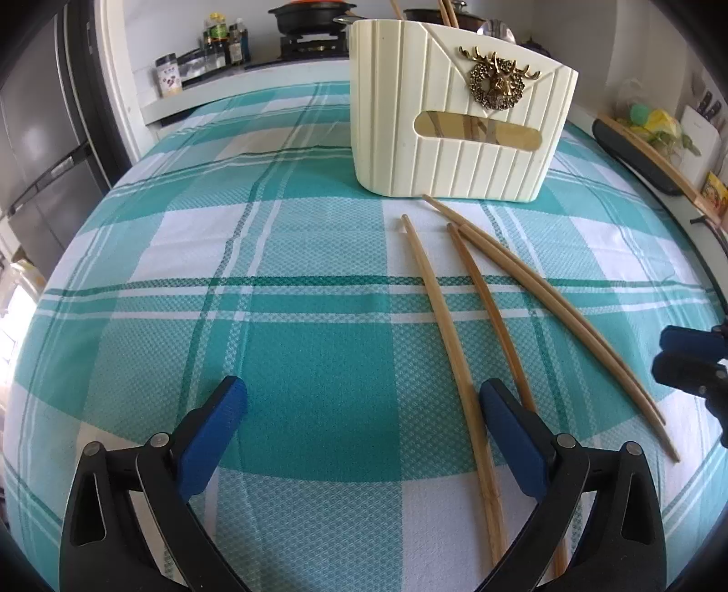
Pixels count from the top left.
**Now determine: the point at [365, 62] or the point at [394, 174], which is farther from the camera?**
The point at [394, 174].

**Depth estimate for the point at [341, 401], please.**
About 11.0 cm.

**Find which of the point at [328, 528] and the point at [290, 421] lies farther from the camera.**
The point at [290, 421].

